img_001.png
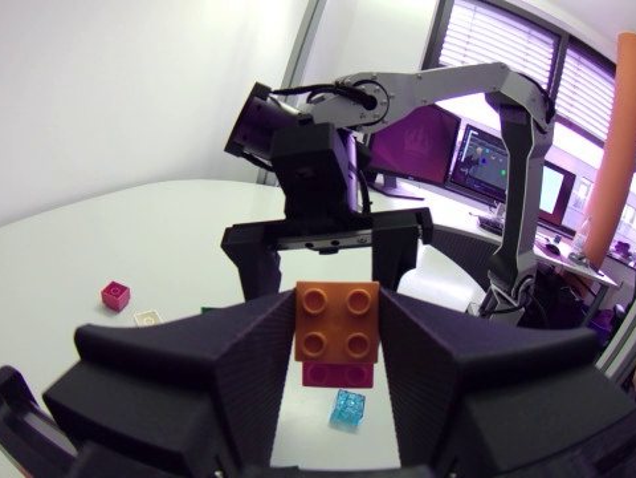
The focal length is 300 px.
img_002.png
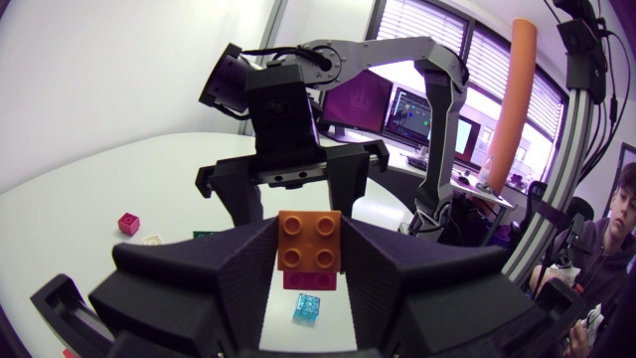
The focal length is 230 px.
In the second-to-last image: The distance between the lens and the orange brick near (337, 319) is 0.107 meters.
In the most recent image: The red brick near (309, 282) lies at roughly 0.106 meters from the camera.
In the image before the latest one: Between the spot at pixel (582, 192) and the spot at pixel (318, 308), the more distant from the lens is the spot at pixel (582, 192).
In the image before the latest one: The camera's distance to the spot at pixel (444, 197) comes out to 1.925 meters.
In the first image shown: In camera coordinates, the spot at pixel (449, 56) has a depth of 1.872 meters.
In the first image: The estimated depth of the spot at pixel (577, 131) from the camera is 1.688 meters.
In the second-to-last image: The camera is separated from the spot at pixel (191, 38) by 0.680 meters.
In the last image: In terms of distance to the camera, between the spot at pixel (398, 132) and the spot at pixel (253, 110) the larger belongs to the spot at pixel (398, 132).
